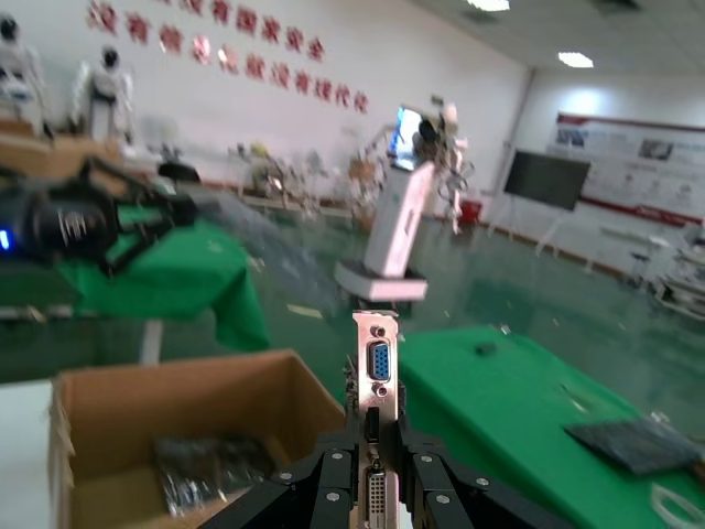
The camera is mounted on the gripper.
Measure pixel (271, 132) to the box at (166, 431), straight line. In m, please. Reply in plain English.
Answer: roughly 6.58 m
Distance of the box at (166, 431) from the lens (m)? Reply in plain English.
Answer: About 0.60 m from the camera.
Work out how much farther pixel (614, 22) lies from the camera than pixel (690, 348) does. In m, please. Reply in plain English.
Answer: It's 1.25 m farther away.
How far into the scene is pixel (665, 393), counting from the camera (m)? Reply in plain English.
Answer: Depth: 3.44 m.
